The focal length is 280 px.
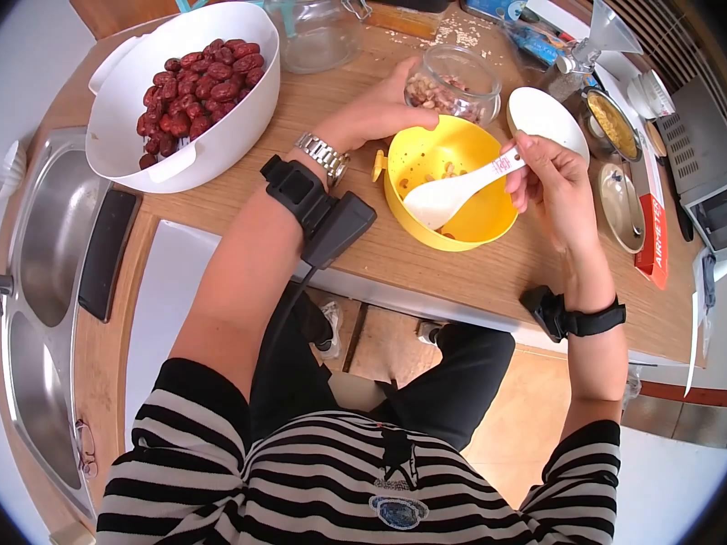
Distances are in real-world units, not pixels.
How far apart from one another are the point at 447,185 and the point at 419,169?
0.199 feet

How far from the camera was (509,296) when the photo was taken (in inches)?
10.59

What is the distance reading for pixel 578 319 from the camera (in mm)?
207

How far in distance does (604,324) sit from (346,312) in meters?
0.860

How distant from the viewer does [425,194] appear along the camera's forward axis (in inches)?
9.35

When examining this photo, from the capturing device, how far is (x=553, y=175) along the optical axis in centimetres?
16.4

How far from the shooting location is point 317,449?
0.200 metres

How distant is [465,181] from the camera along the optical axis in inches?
8.59

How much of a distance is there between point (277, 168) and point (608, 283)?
0.988ft

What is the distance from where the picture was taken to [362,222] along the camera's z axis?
8.96 inches

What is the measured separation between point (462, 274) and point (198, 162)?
262 mm

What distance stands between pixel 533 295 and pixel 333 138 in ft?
0.805

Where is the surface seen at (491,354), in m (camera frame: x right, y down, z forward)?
(0.262, 0.169, 0.513)

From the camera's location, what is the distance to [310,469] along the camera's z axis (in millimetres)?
171

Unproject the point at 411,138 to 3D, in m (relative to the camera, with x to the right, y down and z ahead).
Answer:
(0.051, -0.138, 0.265)

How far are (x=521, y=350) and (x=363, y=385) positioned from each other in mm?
931

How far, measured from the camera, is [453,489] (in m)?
0.179

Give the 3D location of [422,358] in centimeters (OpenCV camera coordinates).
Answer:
(22.0, 32.1, 99.5)
